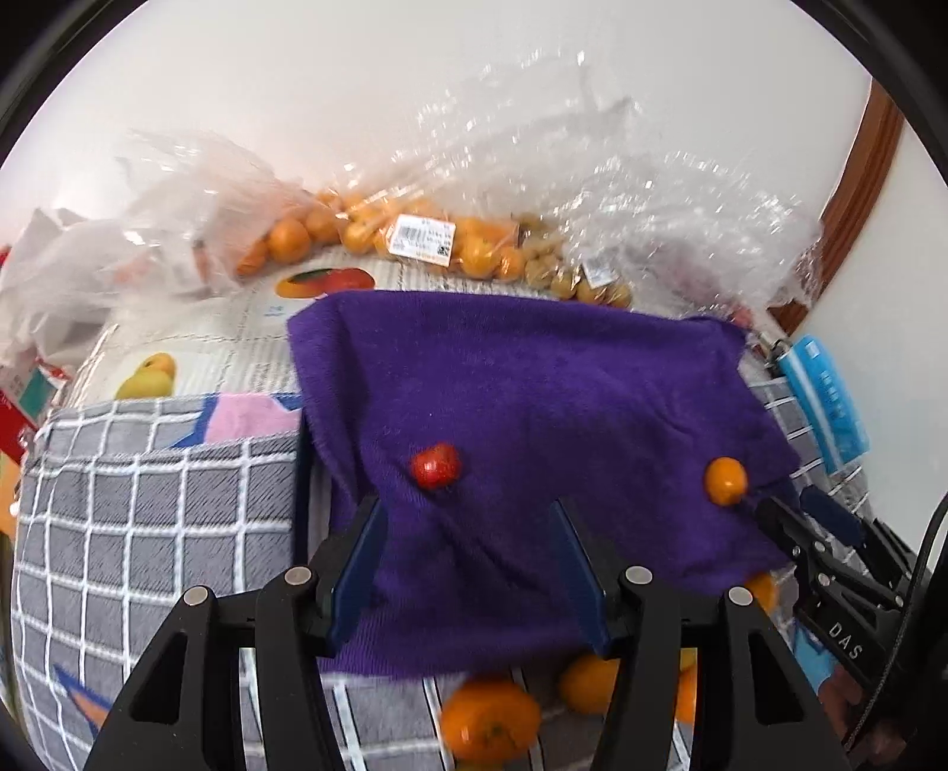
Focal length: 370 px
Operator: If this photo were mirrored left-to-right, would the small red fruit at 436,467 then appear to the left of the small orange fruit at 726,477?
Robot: No.
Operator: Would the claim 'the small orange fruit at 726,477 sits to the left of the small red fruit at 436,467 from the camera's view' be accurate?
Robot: No.
